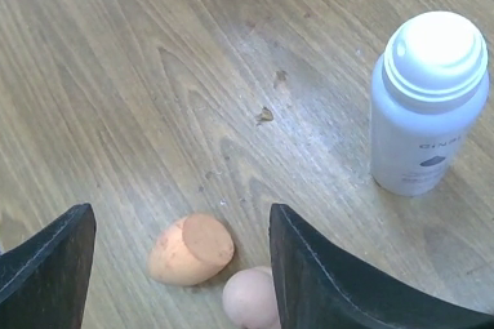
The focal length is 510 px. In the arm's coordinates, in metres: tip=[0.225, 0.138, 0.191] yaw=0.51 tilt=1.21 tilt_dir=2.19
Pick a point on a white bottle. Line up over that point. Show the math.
White bottle: at (431, 79)
Where the gripper would land: (275, 270)
Gap right in the picture ≈ 0.079 m
Gap up in the picture ≈ 0.046 m
Picture right, in the arm's axes = (cos(yaw), sin(yaw)) = (cos(0.51), sin(0.51)) = (0.873, 0.488)
Picture up, in the arm's axes = (-sin(yaw), cos(yaw)) = (-0.488, 0.873)
Move = gap right * picture right + gap up * picture up = 0.079 * (0.873, 0.488) + 0.046 * (-0.488, 0.873) = (0.047, 0.079) m
Goal = tip + move = (0.225, 0.138) + (0.047, 0.079) = (0.272, 0.217) m
Distance to move = sqrt(0.047^2 + 0.079^2) = 0.092 m
Lined up to begin with (within 0.02 m)? 0.092 >= 0.02, so no
